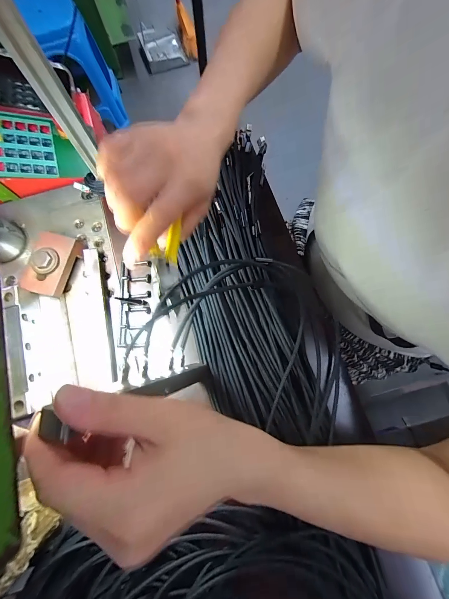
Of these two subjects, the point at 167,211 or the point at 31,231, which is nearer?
the point at 167,211

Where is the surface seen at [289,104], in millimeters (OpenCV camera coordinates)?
(97, -294, 385)

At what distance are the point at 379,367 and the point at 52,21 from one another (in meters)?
1.762

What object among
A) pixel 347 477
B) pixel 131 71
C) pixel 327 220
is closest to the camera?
pixel 347 477

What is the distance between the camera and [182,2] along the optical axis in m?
1.387

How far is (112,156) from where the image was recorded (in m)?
0.187

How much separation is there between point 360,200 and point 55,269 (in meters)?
0.327

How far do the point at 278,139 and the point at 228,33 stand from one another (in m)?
0.205

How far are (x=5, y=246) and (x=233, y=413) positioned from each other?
35.3 centimetres

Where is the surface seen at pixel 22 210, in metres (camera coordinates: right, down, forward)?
(-0.281, -0.124, 0.354)

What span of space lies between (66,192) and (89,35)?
1.463 m

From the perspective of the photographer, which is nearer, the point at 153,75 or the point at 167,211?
the point at 167,211

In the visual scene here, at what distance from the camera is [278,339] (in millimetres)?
280

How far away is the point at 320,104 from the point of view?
1.276ft

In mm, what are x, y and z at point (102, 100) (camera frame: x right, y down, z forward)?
(-592, -963, 1236)

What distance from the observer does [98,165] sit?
0.621 feet

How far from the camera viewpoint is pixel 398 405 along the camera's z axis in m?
0.903

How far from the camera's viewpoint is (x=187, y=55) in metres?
1.520

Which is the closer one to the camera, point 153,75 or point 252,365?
point 252,365

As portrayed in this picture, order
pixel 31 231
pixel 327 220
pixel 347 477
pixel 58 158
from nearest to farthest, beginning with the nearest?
pixel 347 477 → pixel 327 220 → pixel 31 231 → pixel 58 158

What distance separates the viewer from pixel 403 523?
18.3 cm

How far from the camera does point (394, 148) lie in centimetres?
18.3

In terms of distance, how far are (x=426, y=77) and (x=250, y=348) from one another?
24.7cm
